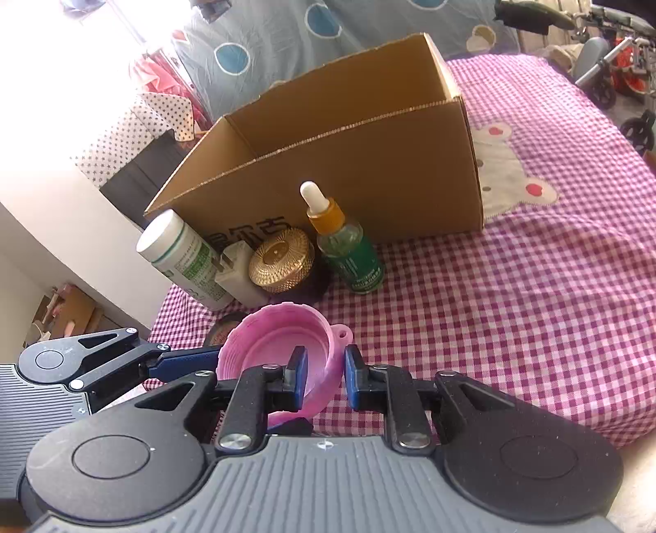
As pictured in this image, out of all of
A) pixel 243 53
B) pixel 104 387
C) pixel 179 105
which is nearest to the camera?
pixel 104 387

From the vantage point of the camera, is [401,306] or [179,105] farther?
[179,105]

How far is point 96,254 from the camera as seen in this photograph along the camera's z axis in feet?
2.542

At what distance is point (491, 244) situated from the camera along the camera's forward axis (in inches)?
7.85

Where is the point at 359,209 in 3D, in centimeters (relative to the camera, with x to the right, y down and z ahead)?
(2.5, -5.1, 21.7)

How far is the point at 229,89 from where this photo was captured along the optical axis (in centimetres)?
142.6

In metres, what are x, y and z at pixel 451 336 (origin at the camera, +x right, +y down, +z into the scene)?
(0.079, 0.035, 0.179)

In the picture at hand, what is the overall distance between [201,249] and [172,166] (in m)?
1.126

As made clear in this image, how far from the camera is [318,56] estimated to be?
4.025 feet

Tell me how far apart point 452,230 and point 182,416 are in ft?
0.702

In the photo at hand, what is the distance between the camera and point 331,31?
1104 millimetres

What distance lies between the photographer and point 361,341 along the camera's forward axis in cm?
20.6

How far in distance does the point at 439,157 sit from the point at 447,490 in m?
0.173

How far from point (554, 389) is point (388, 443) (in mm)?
136

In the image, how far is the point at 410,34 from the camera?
41.17 inches

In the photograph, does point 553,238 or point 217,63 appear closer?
point 553,238

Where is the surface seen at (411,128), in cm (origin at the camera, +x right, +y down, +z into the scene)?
(4.9, -8.6, 15.3)

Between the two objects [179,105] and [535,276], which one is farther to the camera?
[179,105]

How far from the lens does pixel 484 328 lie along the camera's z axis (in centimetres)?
17.0

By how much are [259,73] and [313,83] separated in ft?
4.499

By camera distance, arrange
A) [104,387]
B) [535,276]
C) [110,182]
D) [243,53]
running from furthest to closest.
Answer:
[243,53], [110,182], [535,276], [104,387]

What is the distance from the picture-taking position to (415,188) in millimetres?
191

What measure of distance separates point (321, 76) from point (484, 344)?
335 millimetres
